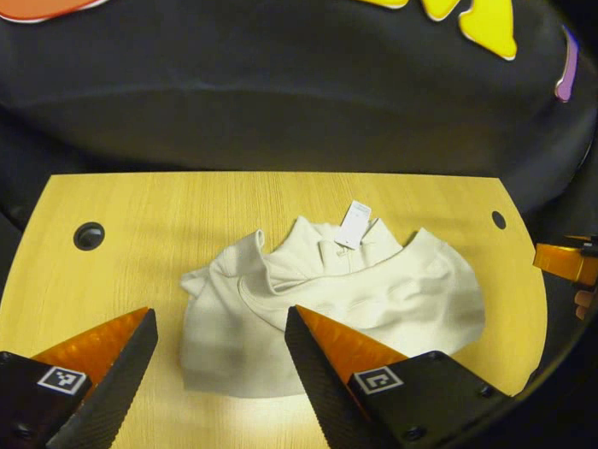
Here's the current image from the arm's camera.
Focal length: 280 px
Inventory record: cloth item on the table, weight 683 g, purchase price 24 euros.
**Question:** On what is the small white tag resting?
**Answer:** The small white tag is resting on the cream-coloured cloth item.

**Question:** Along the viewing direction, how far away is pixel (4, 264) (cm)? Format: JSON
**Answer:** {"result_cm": 45.2}

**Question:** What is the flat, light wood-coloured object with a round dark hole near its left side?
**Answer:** It is a table or desk top.

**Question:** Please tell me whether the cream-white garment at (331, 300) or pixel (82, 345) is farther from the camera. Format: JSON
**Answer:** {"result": "cream-white garment at (331, 300)"}

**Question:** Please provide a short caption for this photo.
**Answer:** Robot gripper above a table with crumpled fabric

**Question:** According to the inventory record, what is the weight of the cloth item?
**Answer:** 683 g

